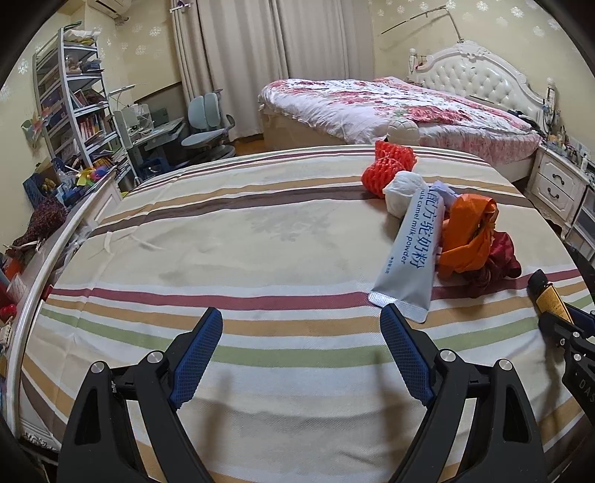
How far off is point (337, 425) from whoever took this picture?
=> Approximately 9.3 centimeters.
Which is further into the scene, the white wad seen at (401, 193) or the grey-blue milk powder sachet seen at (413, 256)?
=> The white wad.
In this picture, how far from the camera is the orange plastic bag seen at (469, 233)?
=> The camera is 12.3 centimeters from the orange plastic bag seen at (469, 233).
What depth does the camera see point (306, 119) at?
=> 89.6 centimeters from the camera.
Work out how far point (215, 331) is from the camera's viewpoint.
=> Depth: 10.2 centimeters.
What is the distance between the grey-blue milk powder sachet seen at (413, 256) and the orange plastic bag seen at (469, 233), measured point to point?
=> roughly 4.4 centimeters
